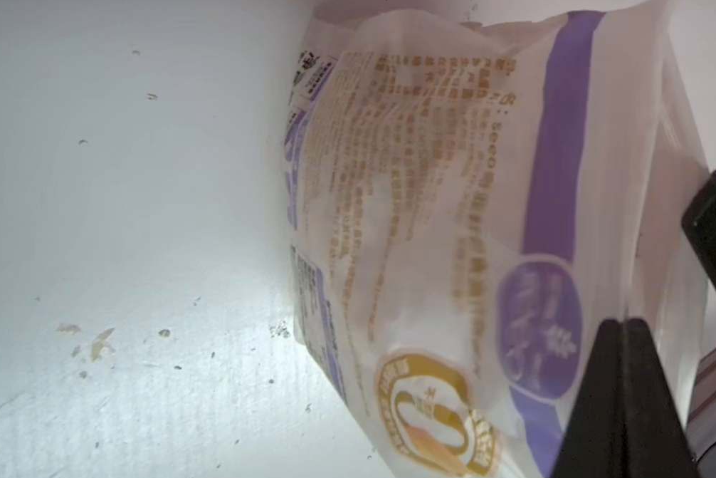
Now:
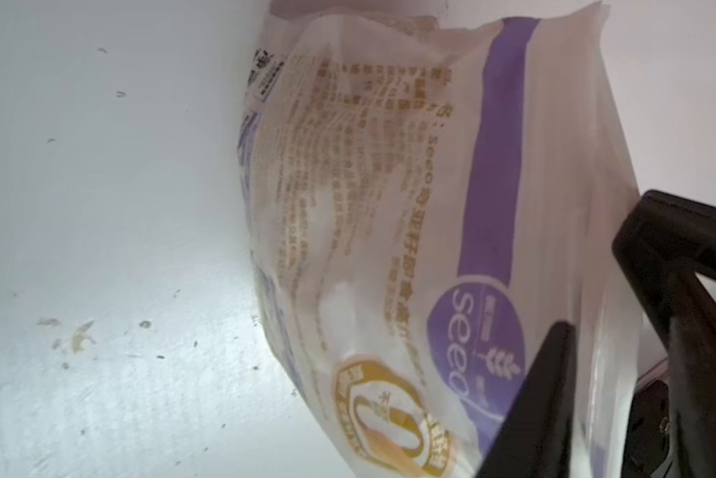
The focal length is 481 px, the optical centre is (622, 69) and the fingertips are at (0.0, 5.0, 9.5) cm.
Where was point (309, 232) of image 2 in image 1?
[363, 220]
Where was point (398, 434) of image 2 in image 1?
[442, 432]
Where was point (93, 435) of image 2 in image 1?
[107, 448]
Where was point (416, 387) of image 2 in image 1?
[466, 379]
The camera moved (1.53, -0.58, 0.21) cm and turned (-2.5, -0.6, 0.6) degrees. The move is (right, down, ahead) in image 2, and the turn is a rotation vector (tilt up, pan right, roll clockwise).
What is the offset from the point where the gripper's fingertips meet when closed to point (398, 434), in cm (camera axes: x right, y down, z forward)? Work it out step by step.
Same point in image 1: (442, 432)
Lens distortion: small
Corrected for the turn = (442, 432) rotated by (2.5, 0.6, -0.6) degrees = (457, 401)
Shift in x = 457 - 398 = 59 px
Pixels from centre = 457 - 622 = -165 px
Depth = (focal length × move right - pixels from centre × move ahead) / shift = (481 × 1.53 - (-165) × 0.21) / 59 = (735.93 - (-34.65)) / 59 = 770.58 / 59 = 13.1 cm
Right of the camera ≈ -6.1 cm
Down from the camera ≈ 9.3 cm
Offset = (right, down, depth) - fingertips = (-6.1, 9.3, 13.1) - (0.0, 5.0, 9.5) = (-6.1, 4.3, 3.6) cm
If I closed now, would that point be between the fingertips? no
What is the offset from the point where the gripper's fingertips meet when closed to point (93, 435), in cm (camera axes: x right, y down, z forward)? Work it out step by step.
Same point in image 1: (107, 448)
Lens distortion: small
Corrected for the turn = (107, 448) rotated by (2.5, 0.6, -0.6) degrees = (138, 416)
Shift in x = 138 - 93 = 45 px
Pixels from centre = 138 - 622 = -484 px
Depth = (focal length × move right - pixels from centre × move ahead) / shift = (481 × 1.53 - (-484) × 0.21) / 45 = (735.93 - (-101.64)) / 45 = 837.57 / 45 = 18.6 cm
Right of the camera ≈ -20.6 cm
Down from the camera ≈ 13.3 cm
Offset = (right, down, depth) - fingertips = (-20.6, 13.3, 18.6) - (0.0, 5.0, 9.5) = (-20.6, 8.3, 9.1) cm
If I closed now, would that point be between the fingertips? no
